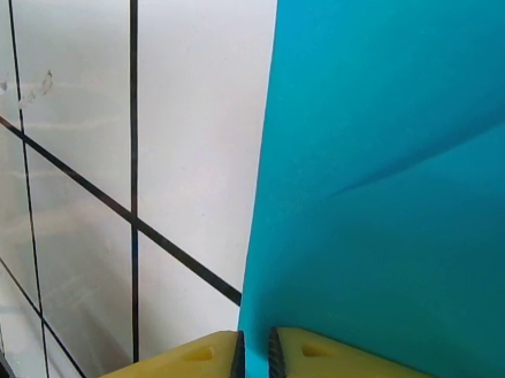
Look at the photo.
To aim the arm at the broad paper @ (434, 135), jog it 2cm to the right and 5cm up.
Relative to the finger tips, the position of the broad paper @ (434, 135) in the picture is higher.
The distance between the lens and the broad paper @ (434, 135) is 6cm.
